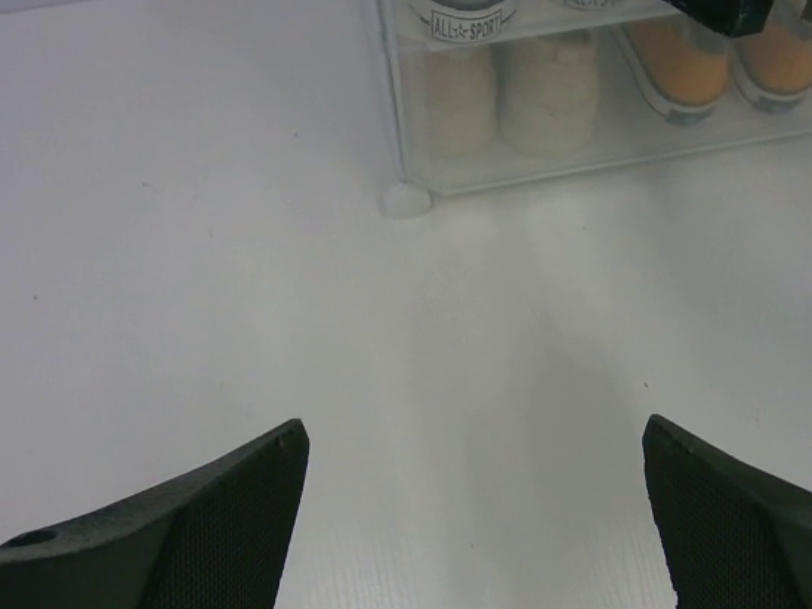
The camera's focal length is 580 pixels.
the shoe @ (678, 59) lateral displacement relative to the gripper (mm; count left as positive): -158
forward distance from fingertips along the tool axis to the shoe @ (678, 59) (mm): 379
